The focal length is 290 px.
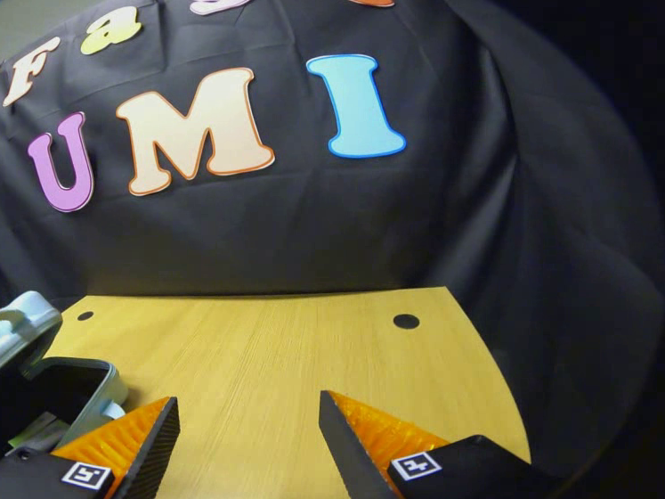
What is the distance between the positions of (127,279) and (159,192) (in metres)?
0.305

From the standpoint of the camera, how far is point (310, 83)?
1.848ft

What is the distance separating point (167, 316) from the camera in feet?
1.932

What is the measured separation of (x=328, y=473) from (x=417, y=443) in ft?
0.896

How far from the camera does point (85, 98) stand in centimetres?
46.0

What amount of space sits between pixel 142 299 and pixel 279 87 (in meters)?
0.748

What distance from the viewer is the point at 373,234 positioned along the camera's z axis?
0.672m

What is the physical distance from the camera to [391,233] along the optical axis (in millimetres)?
676

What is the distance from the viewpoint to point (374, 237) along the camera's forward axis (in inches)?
26.54

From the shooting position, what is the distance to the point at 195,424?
0.307 meters

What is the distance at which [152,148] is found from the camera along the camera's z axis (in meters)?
0.543

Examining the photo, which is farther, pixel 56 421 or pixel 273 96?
pixel 273 96

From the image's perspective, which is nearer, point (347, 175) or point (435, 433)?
point (435, 433)

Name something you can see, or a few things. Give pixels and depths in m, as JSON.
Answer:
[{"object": "pale green skin care product", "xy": [34, 437], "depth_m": 0.157}, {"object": "bare wooden table", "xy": [253, 350], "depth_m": 0.488}]

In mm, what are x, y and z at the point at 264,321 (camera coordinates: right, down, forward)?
(-143, 176, 585)

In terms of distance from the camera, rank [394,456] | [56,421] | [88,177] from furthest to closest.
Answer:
[88,177], [56,421], [394,456]

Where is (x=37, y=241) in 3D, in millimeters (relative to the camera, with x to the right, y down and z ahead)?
(-914, -69, 541)

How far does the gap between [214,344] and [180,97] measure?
65.4 cm
